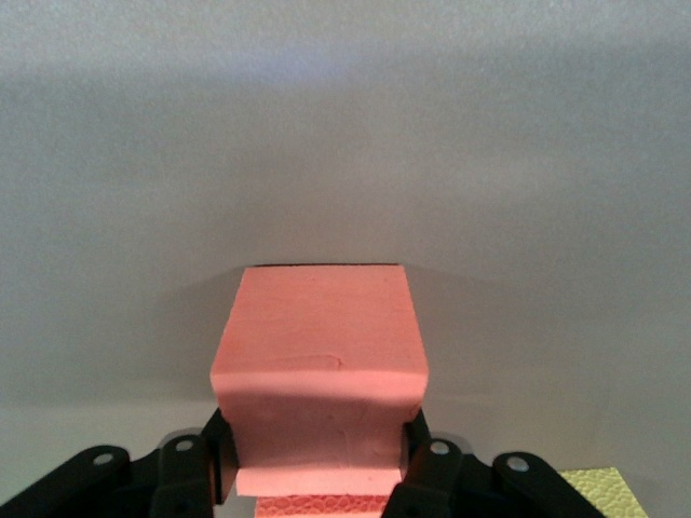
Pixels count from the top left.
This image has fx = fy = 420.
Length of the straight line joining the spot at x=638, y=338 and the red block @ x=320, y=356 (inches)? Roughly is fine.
6 inches
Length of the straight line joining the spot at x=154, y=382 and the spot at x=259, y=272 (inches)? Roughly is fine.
3 inches
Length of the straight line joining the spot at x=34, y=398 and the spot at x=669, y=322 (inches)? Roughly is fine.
12 inches
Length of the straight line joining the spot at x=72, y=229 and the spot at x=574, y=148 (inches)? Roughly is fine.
7 inches
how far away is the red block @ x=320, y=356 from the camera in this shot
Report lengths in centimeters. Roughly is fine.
13 centimeters
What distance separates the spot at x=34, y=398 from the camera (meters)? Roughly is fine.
0.20 meters
